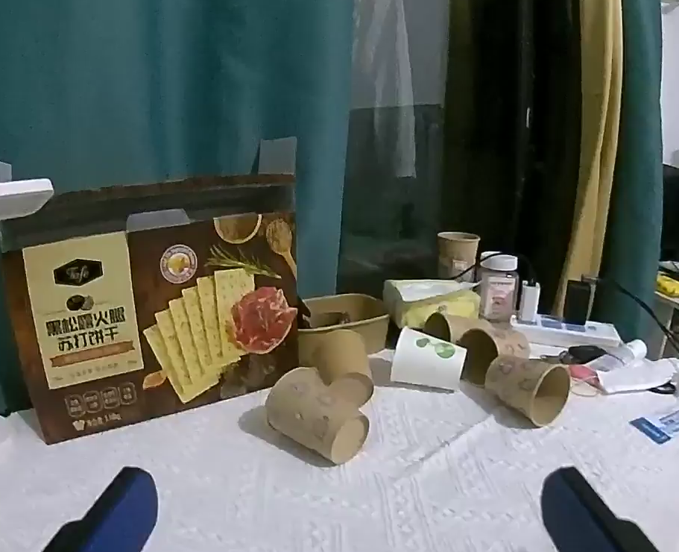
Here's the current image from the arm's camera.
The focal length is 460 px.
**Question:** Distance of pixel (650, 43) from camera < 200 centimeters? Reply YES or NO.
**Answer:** YES

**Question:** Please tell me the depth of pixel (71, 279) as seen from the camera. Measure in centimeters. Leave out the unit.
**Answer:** 41.0

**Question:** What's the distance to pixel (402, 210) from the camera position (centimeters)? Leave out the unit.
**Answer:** 157.3

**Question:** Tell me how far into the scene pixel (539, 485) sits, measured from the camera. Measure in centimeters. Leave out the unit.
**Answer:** 37.9

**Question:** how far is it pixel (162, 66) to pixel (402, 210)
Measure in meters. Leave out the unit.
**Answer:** 1.135

